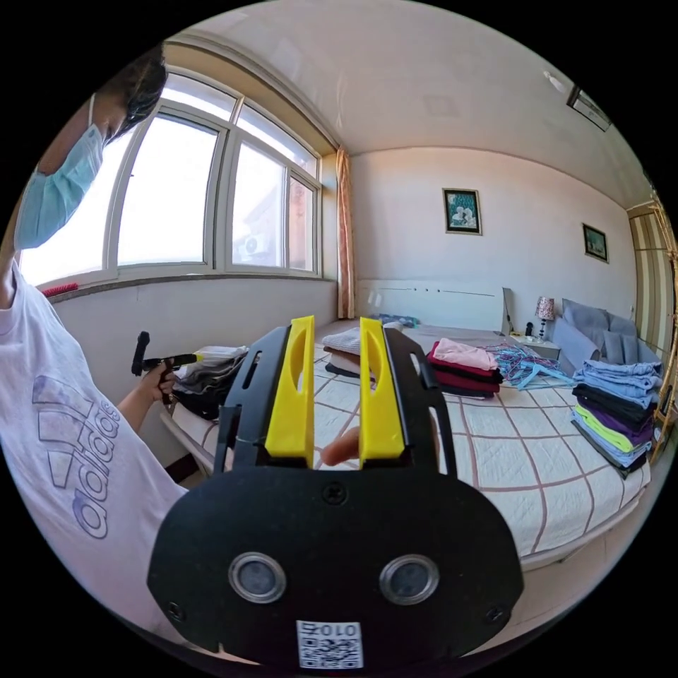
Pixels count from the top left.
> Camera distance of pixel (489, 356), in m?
about 0.706 metres
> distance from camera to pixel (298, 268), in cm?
about 225.5 centimetres
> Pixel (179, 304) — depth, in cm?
about 86.5 centimetres
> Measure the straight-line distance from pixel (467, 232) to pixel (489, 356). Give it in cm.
about 217.7 centimetres
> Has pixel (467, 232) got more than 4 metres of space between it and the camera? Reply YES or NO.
NO
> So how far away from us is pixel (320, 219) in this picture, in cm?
about 236.1 centimetres
